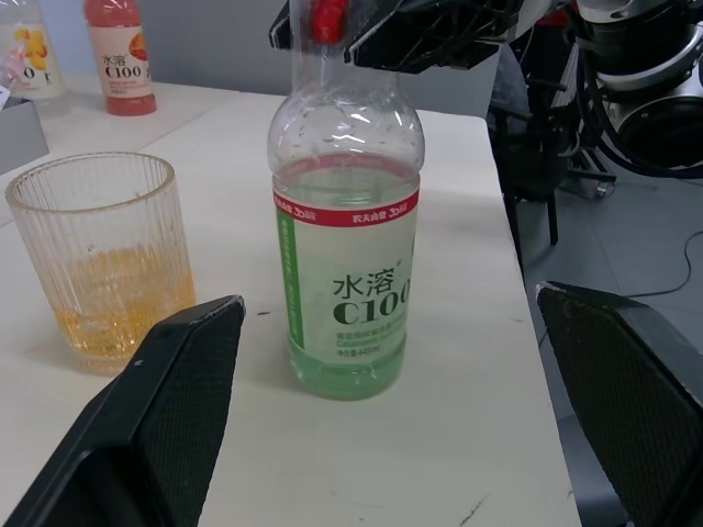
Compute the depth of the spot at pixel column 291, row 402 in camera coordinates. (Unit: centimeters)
The camera is 21.1 centimeters from the spot at pixel column 291, row 402.

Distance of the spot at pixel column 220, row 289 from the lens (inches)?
I'd say 11.0 inches.

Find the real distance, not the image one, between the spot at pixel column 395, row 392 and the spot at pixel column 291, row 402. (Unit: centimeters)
Roughly 5.2 centimeters.

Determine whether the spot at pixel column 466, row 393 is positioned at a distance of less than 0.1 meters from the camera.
No.

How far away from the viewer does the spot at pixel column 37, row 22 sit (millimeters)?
Maybe 498 millimeters.

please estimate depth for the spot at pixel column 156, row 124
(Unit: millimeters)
Looks like 543 millimeters.

